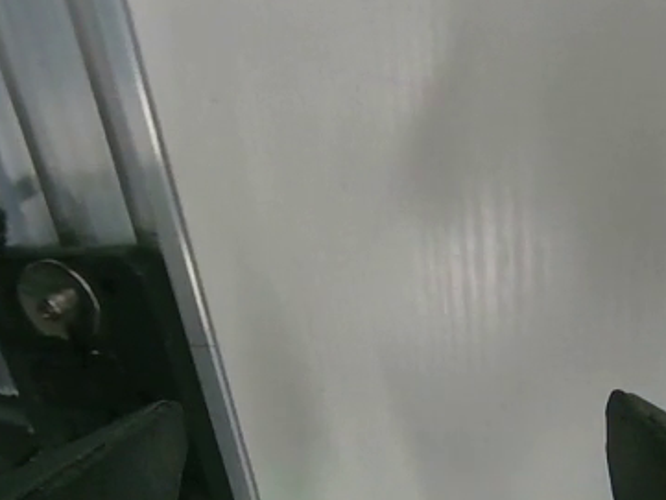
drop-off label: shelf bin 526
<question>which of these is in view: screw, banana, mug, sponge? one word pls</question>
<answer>Screw</answer>
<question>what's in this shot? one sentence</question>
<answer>A close-up of a plain pale grey surface beside a grooved metal strip, with a black part with a round metal fastener at the left and dark gripper tips at the bottom corners.</answer>
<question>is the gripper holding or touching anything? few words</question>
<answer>Nothing held that I can see</answer>
<question>Need the farther of the point located at (207,338) and the spot at pixel (618,32) from the camera.</question>
<answer>The point located at (207,338).</answer>
<question>What is the depth value of the spot at pixel (224,69) (millimeters)?</question>
<answer>197 millimetres.</answer>
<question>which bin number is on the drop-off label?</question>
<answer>The label says bin 526.</answer>
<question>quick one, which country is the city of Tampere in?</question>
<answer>Tampere is in Finland.</answer>
